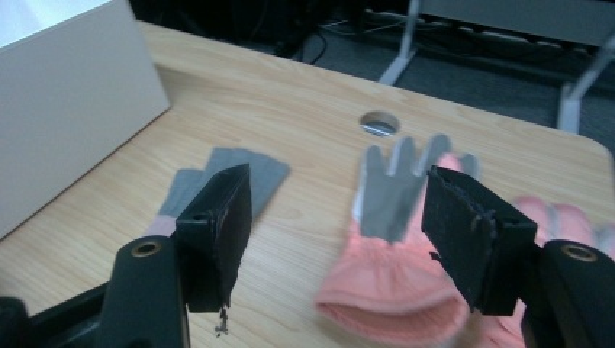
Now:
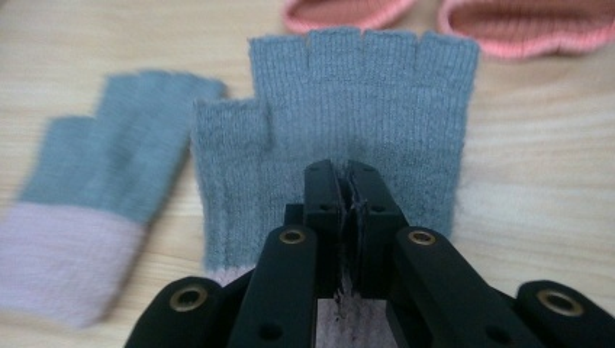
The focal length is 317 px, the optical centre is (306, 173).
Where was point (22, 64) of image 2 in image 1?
[107, 226]
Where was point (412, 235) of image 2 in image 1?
on the gripper
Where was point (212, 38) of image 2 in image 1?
[256, 271]
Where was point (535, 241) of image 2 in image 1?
out of view
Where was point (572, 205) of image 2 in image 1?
out of view
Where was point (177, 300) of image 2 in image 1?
on the gripper
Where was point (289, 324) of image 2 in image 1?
on the gripper
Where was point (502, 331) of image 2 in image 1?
on the gripper
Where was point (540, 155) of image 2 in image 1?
out of view
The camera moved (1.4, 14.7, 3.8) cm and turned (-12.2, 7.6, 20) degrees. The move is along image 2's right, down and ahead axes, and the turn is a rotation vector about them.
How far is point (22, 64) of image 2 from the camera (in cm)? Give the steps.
Match in image 1: (107, 226)
Lens distortion: small
Corrected for the turn = (107, 226) rotated by (12.2, -7.6, -20) degrees = (74, 237)
Parallax in y = 237 − 64 = 173 px
Pixels from centre = 237 − 173 = 64 px
Depth = (focal length × move down − pixels from centre × move ahead) ÷ parallax = (317 × 14.7 − 64 × 3.8) ÷ 173 = (4659.9 − 243.2) ÷ 173 = 4416.7 ÷ 173 = 25.5 cm
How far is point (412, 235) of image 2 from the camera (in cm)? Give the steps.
Match in image 1: it moves with the camera, so can't triangulate
Depth ≈ 7.2 cm
